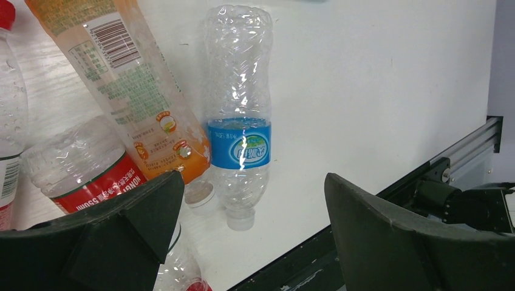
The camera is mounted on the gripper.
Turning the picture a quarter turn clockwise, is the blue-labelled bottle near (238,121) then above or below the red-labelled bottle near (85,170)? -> below
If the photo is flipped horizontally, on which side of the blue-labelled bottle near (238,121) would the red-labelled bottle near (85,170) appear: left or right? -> right
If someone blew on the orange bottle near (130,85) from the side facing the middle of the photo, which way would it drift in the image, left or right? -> left
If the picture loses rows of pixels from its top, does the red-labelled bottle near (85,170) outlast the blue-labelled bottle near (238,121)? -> yes
